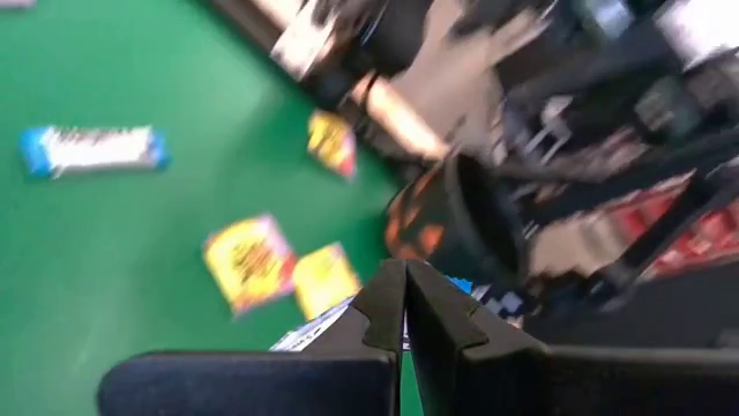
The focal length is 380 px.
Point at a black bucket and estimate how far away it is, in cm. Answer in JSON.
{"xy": [455, 227], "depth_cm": 39.2}
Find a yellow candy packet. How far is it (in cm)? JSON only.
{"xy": [331, 140], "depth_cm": 48.5}
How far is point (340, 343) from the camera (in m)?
0.059
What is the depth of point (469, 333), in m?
0.063
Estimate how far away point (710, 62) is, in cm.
17.9
